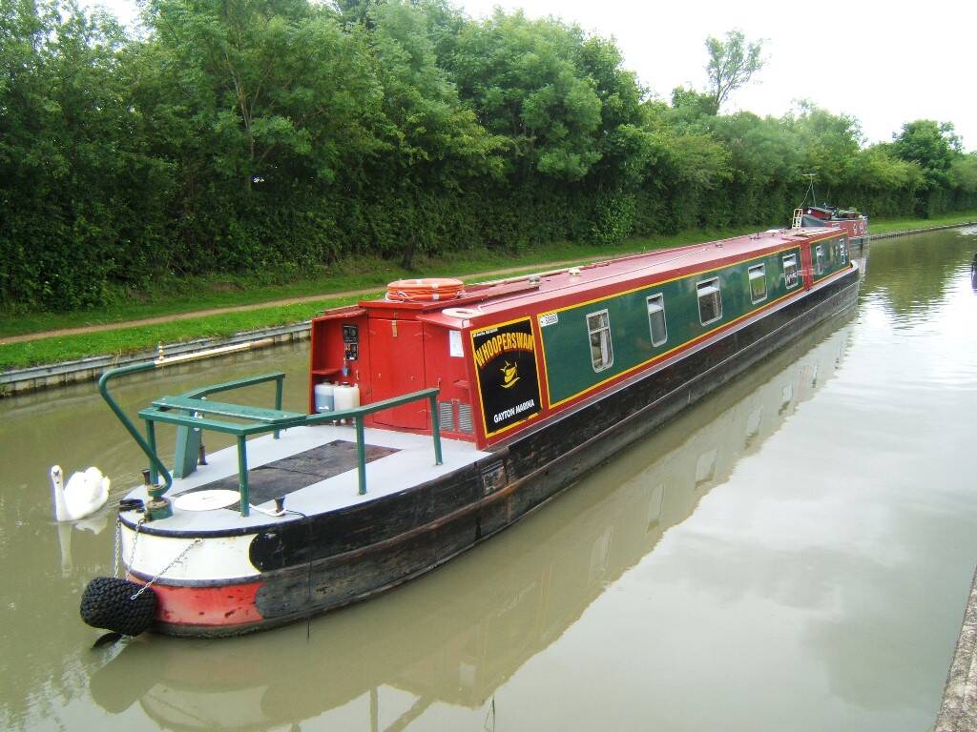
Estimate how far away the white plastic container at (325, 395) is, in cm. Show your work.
Endpoints: (323, 382), (323, 412)
Physical size ≈ 26.0 cm
Apparent size = 412 - 382 = 30 px
Focal length ≈ 780 px
Distance from the camera = focal length × physical size / apparent size = 780 × 26.0 / 30 = 676.0 cm
